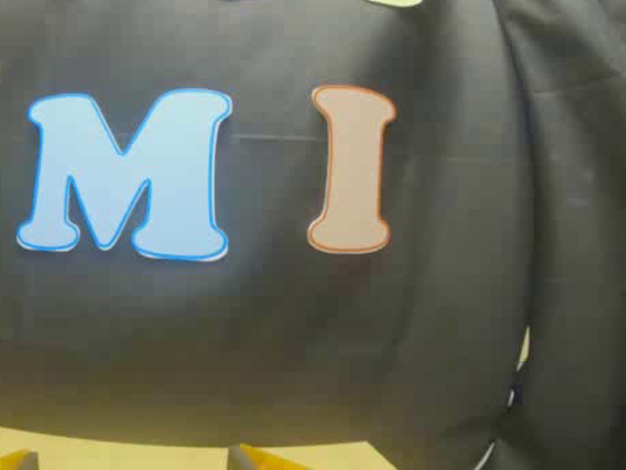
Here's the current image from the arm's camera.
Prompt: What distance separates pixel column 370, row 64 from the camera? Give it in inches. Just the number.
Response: 31.2

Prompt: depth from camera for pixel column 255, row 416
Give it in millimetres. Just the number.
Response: 705

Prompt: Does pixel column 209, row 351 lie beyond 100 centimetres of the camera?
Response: No

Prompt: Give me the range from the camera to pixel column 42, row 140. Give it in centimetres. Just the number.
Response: 63.5

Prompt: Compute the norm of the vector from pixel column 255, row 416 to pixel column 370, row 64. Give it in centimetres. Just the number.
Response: 74.8

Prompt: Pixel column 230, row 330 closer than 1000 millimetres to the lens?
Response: Yes

